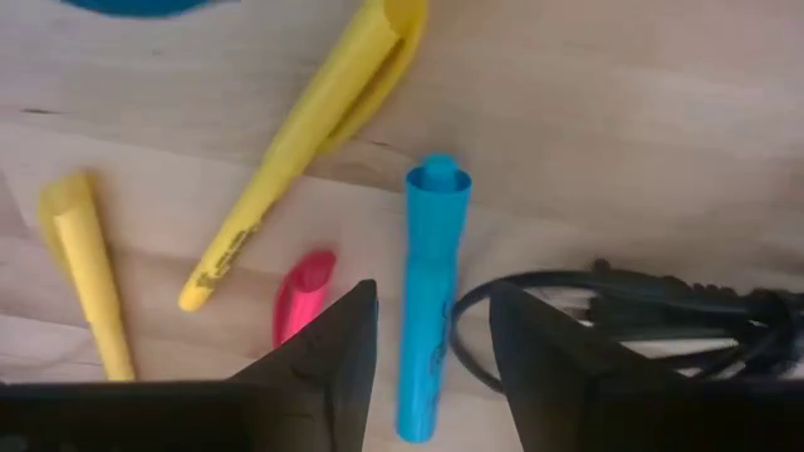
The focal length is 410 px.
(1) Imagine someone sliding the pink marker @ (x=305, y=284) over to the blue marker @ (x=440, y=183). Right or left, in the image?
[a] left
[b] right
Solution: b
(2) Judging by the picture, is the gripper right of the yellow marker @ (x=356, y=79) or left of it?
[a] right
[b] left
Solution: a
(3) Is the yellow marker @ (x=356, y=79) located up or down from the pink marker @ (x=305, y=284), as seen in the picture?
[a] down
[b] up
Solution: b
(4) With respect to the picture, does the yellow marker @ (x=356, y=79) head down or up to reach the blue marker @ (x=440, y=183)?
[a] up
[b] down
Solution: b
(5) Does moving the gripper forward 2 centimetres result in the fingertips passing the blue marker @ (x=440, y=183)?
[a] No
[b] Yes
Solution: b
